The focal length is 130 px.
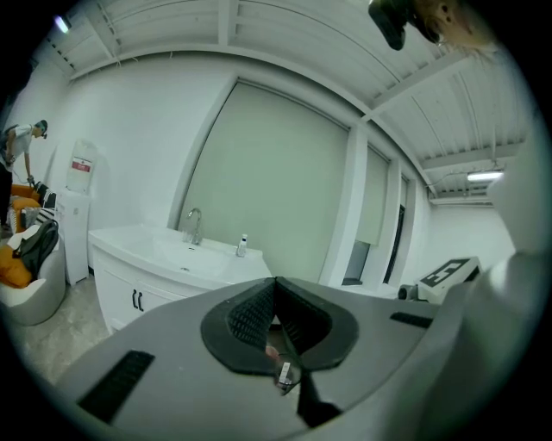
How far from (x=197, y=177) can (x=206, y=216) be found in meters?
0.353

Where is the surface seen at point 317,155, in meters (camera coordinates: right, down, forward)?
(0.487, -0.716, 1.343)

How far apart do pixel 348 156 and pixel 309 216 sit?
97.9 cm

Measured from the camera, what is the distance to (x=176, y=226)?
96.7cm

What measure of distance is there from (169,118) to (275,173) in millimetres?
1112

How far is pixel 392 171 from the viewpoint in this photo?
1702 mm

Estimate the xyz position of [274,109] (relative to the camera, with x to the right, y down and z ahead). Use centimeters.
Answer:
(0.1, -119.9, 118.2)

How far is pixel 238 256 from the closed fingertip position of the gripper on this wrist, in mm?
865

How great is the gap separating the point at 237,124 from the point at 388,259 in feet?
8.674

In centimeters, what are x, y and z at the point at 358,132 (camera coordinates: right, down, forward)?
(109.6, -113.7, 134.4)

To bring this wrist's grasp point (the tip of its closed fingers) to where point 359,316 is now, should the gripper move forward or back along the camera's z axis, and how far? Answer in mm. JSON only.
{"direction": "back", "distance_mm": 64}

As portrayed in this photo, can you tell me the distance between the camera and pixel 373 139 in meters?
1.503

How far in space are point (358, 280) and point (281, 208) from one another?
72.91 inches

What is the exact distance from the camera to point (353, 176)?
132.6cm

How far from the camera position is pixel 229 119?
1065mm

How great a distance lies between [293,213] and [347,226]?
612 millimetres

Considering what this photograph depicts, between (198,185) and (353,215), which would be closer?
(198,185)

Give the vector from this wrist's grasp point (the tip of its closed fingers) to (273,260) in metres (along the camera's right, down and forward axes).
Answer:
(-0.016, 0.362, 1.138)

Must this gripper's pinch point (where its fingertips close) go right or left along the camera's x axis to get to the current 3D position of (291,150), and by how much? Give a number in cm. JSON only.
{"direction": "right", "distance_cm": 17.1}

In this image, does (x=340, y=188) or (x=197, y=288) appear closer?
(x=197, y=288)

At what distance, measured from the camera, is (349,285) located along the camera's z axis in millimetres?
1683

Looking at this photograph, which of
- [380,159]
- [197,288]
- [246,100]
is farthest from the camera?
[380,159]

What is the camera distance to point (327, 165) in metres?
1.382

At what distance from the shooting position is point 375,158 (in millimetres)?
1665

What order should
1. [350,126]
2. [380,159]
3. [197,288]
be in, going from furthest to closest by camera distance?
1. [380,159]
2. [350,126]
3. [197,288]

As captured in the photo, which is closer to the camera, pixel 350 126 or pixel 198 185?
pixel 198 185

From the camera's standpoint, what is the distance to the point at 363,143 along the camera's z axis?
1.364 m
